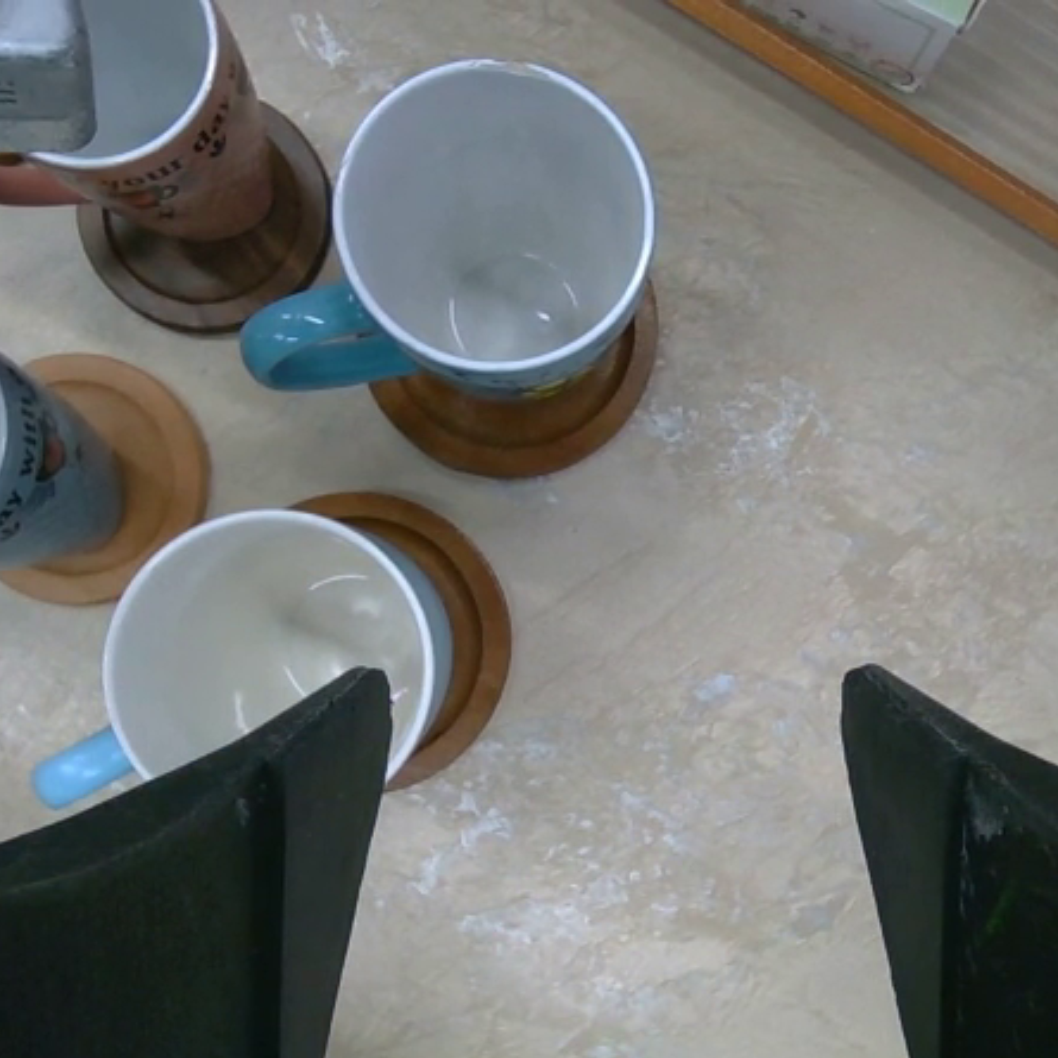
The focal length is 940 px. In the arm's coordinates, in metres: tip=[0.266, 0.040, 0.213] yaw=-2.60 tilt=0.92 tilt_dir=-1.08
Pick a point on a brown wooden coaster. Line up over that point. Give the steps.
Brown wooden coaster: at (143, 422)
Spot straight below the gripper: (584, 639)
Offset right in the picture: about -0.160 m
Offset up in the picture: about 0.080 m
Picture right, in the arm's axes = (cos(yaw), sin(yaw)) = (cos(-2.60), sin(-2.60)) = (-0.857, -0.516)
Picture up, in the arm's axes = (-sin(yaw), cos(yaw)) = (0.516, -0.857)
Move = offset right * picture right + offset up * picture up = -0.160 * (-0.857, -0.516) + 0.080 * (0.516, -0.857) = (0.178, 0.014) m
Target = tip + move = (0.266, 0.040) + (0.178, 0.014) = (0.444, 0.054) m
Length of the move = sqrt(0.178^2 + 0.014^2) = 0.179 m
Already lined up (within 0.02 m)? 0.179 >= 0.02, so no
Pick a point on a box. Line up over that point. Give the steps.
Box: at (895, 41)
Spot straight below the gripper: (584, 639)
Offset right in the picture: about 0.107 m
Offset up in the picture: about 0.210 m
Picture right, in the arm's axes = (cos(yaw), sin(yaw)) = (cos(-2.60), sin(-2.60)) = (-0.857, -0.516)
Picture up, in the arm's axes = (-sin(yaw), cos(yaw)) = (0.516, -0.857)
Move = offset right * picture right + offset up * picture up = 0.107 * (-0.857, -0.516) + 0.210 * (0.516, -0.857) = (0.017, -0.235) m
Target = tip + move = (0.266, 0.040) + (0.017, -0.235) = (0.283, -0.195) m
Length of the move = sqrt(0.017^2 + (-0.235)^2) = 0.236 m
Already lined up (within 0.02 m)? 0.236 >= 0.02, so no
